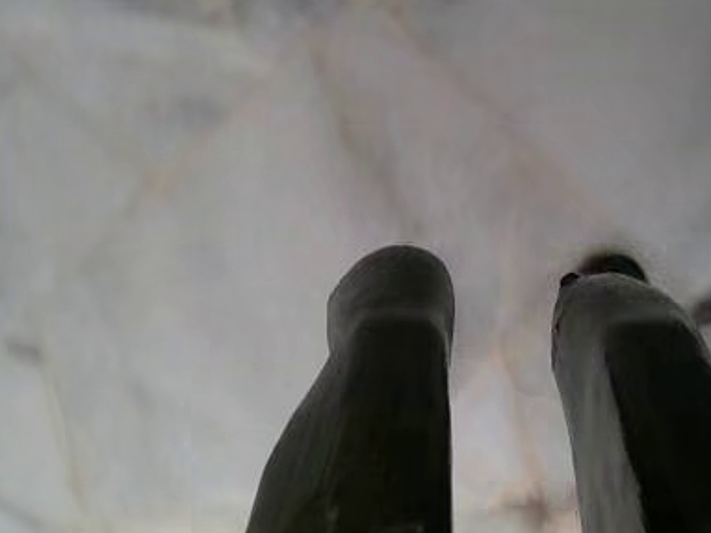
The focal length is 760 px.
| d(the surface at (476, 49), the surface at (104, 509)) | 52 centimeters |
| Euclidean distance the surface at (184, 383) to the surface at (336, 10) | 36 centimeters |
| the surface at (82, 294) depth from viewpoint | 71 centimeters |
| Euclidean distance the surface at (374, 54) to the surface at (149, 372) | 34 centimeters |
